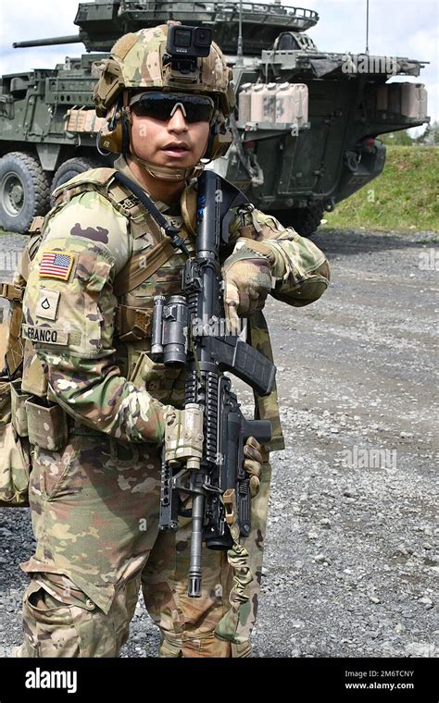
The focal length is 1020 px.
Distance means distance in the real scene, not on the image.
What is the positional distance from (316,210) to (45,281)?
504 inches

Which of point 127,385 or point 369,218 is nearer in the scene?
point 127,385

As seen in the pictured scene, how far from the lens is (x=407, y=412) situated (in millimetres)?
6715

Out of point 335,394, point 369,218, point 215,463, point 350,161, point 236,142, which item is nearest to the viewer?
point 215,463

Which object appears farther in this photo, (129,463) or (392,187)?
(392,187)

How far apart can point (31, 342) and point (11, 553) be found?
217 centimetres

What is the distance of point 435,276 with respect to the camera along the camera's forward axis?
12.1m

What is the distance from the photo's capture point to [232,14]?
1338cm

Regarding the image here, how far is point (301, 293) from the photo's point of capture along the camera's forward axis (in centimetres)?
292

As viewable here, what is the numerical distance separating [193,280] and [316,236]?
44.3 ft

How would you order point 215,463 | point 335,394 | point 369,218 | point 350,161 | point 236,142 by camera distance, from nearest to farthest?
point 215,463 → point 335,394 → point 236,142 → point 350,161 → point 369,218

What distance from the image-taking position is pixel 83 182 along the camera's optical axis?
2.53m

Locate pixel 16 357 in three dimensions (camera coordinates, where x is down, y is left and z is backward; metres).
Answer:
(0.02, 0.58, -2.88)

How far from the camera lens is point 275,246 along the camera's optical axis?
2803 millimetres

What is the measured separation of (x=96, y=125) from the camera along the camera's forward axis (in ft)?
42.8

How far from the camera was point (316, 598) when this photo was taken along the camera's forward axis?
4133mm

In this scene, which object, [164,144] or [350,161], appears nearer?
[164,144]

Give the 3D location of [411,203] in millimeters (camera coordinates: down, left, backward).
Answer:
(-2544, -3289, -17391)

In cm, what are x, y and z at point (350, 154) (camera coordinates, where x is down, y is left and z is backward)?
(-278, -185, -1438)

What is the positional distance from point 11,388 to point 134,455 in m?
0.43

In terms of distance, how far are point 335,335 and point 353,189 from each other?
641cm

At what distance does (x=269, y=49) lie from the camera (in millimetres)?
14305

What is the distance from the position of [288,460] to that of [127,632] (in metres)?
3.08
